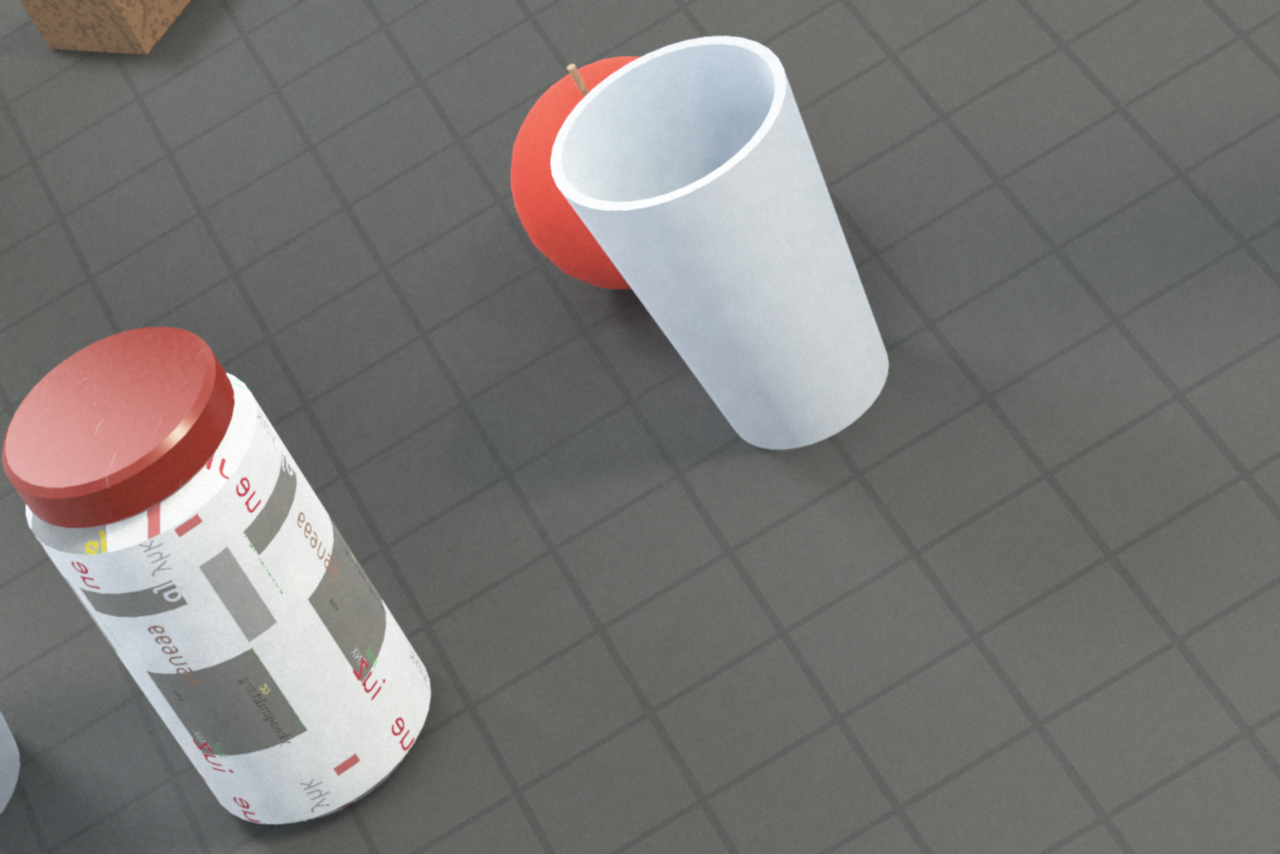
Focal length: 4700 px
Input: What distance separates the jar at pixel (216,575) from the camera?
[1] 0.59 metres
[2] 0.29 metres
[3] 0.14 metres
[4] 1.21 metres
Output: [4] 1.21 metres
Input: Give me the depth of the spot at (316,626).
[1] 1.90 metres
[2] 1.23 metres
Output: [2] 1.23 metres
Input: how far the cup at pixel (727,235) from the jar at pixel (216,575)
[1] 1.24 metres
[2] 0.16 metres
[3] 0.63 metres
[4] 0.32 metres
Output: [2] 0.16 metres
